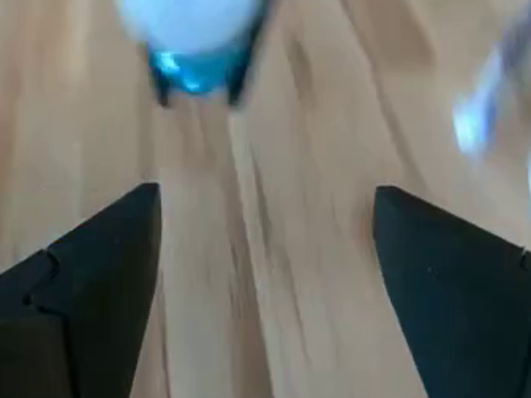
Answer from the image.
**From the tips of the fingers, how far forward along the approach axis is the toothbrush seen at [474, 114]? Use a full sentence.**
Looking down the gripper's axis, the fingertips are behind the toothbrush seen at [474, 114] by 6.5 inches.

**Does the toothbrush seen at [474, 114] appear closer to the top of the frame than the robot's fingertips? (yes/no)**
Yes.

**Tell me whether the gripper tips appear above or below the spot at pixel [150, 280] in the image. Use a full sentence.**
The gripper tips appear above the spot at pixel [150, 280] in the image.

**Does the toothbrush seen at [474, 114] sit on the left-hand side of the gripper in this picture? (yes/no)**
No.

